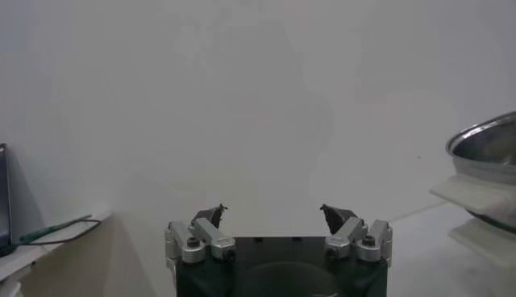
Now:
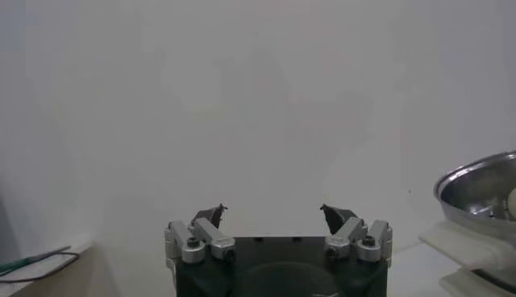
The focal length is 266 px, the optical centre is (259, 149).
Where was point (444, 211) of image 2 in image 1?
[455, 165]
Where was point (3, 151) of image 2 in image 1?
[22, 125]
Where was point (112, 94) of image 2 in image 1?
[122, 66]
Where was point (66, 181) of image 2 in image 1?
[83, 154]
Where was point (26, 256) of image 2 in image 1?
[50, 223]
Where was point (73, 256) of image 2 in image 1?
[96, 222]
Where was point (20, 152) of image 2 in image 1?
[38, 126]
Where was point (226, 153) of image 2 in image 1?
[237, 123]
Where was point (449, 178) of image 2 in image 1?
[462, 136]
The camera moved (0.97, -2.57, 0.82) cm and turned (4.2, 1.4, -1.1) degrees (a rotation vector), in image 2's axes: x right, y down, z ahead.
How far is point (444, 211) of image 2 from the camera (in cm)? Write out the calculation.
Same point in image 1: (455, 165)
Lens distortion: small
Corrected for the turn = (455, 165) rotated by (-4.2, -1.4, 1.1) degrees = (446, 188)
Shift in y = 188 - 211 = -23 px
Pixels from centre = 188 - 149 = 39 px
Depth = (focal length * move down - pixels from centre * move ahead) / shift = (266 * (-2.57) - 39 * 0.82) / (-23) = (-683.62 - 31.98) / (-23) = -715.6 / (-23) = 31.1 cm
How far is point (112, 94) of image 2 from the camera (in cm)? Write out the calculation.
Same point in image 1: (122, 66)
Lens distortion: small
Corrected for the turn = (122, 66) rotated by (-4.2, -1.4, 1.1) degrees = (118, 83)
Shift in y = 83 - 94 = -11 px
Pixels from centre = 83 - 149 = -66 px
Depth = (focal length * move down - pixels from centre * move ahead) / shift = (266 * (-2.57) - (-66) * 0.82) / (-11) = (-683.62 - (-54.12)) / (-11) = -629.5 / (-11) = 57.2 cm
